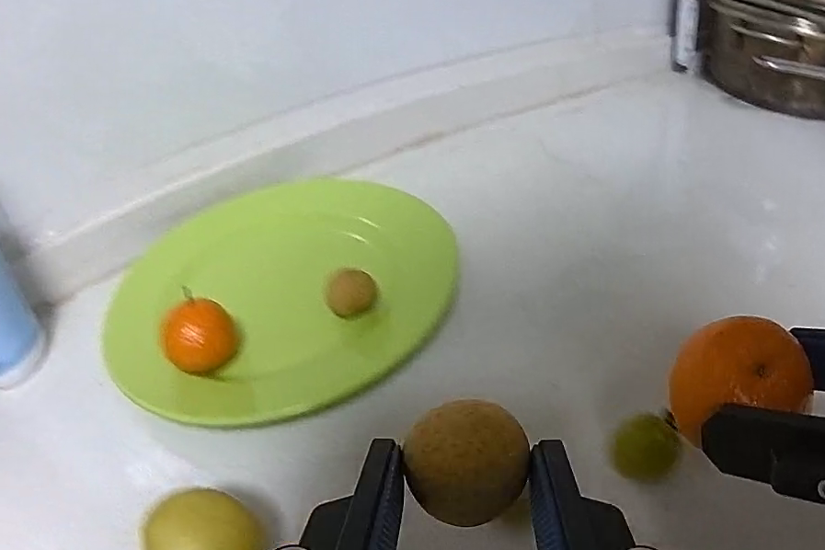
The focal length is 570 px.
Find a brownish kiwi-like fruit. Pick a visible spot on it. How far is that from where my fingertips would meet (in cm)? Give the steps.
Where the fingertips would meet: pixel (464, 459), depth ≈ 13.1 cm
Brownish kiwi-like fruit: pixel (464, 449), depth ≈ 11.2 cm
Ahead = object depth − fingertip depth = 11.2 − 13.1 = -1.9 cm
Right of the fingertips ≈ 0.0 cm
Down from the fingertips ≈ -0.7 cm
Straight-line distance = √(ahead² + right² + down²) = √((-1.9)² + 0.0² + (-0.7)²) = 2.0 cm
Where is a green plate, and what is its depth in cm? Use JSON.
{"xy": [259, 254], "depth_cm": 35.9}
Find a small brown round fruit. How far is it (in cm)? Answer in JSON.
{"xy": [351, 291], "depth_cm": 29.7}
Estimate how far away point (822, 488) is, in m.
0.10
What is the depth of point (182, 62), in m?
0.34
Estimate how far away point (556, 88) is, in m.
0.55
